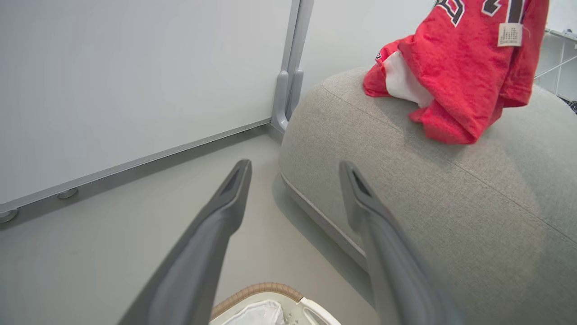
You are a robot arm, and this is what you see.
From the camera's viewpoint, the closer of the white partition wall at (135,90) and the seat at (451,203) is the seat.
The image puts the red jersey at (460,81) at a depth of 10.4 inches.
Looking through the camera, point (309,119) is about 15.7 inches away.
Taking point (533,182) as the reference, point (248,273) is farther away by 6.9 inches.
